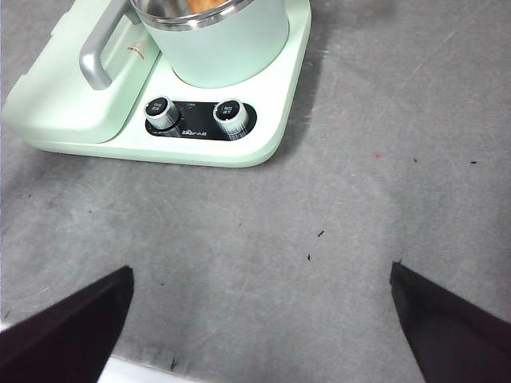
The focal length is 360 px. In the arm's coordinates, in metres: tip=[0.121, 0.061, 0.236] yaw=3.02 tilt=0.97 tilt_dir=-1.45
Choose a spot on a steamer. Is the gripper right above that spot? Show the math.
Steamer: at (223, 49)
Going straight down, the gripper lands at: (344, 360)
Gap right in the image ≈ -0.077 m
Gap up in the image ≈ 0.276 m
Image right, in the arm's axes = (cos(yaw), sin(yaw)) = (cos(3.02), sin(3.02)) = (-0.993, 0.121)
Image up, in the arm's axes = (-sin(yaw), cos(yaw)) = (-0.121, -0.993)
Move = gap right × image right + gap up × image up = -0.077 × (-0.993, 0.121) + 0.276 × (-0.121, -0.993) = (0.043, -0.283) m
Target = tip + move = (0.121, 0.061) + (0.043, -0.283) = (0.164, -0.222) m
Length of the move = √(0.043² + (-0.283)²) = 0.286 m
Lined up (within 0.02 m)? 0.286 ≥ 0.02, so no
